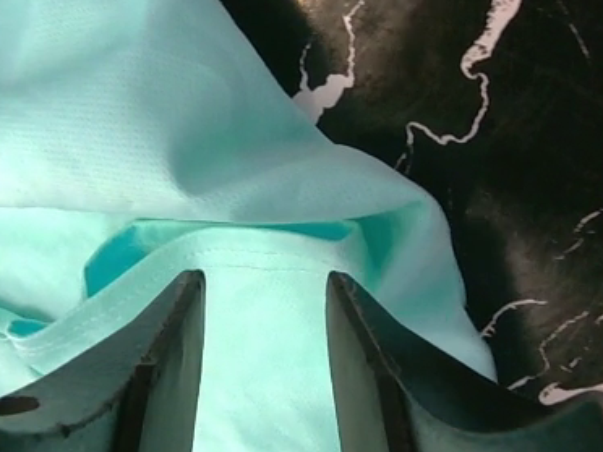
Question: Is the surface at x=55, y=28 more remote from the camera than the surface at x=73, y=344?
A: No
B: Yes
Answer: A: No

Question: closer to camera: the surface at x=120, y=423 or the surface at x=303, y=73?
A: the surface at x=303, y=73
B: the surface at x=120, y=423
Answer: B: the surface at x=120, y=423

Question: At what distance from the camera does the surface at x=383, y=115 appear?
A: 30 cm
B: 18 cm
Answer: B: 18 cm

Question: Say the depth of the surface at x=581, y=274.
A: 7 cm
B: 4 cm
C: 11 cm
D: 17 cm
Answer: D: 17 cm

